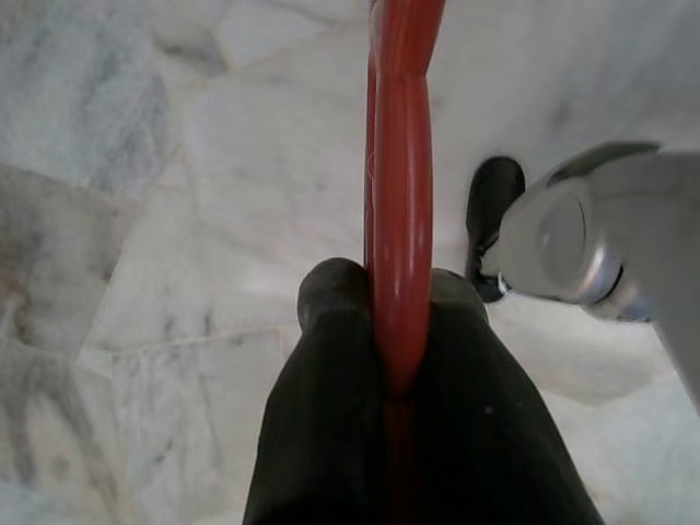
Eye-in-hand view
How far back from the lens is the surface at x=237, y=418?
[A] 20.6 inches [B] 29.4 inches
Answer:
B
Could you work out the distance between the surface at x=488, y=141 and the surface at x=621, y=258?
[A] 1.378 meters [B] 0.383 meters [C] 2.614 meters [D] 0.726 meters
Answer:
B
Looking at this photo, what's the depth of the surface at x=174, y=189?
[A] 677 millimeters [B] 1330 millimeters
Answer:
A
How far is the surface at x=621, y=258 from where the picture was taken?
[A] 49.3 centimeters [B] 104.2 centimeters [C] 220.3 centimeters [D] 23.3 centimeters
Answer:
D
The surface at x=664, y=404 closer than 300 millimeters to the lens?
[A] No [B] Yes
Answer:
A
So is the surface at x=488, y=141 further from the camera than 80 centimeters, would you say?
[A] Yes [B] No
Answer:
B
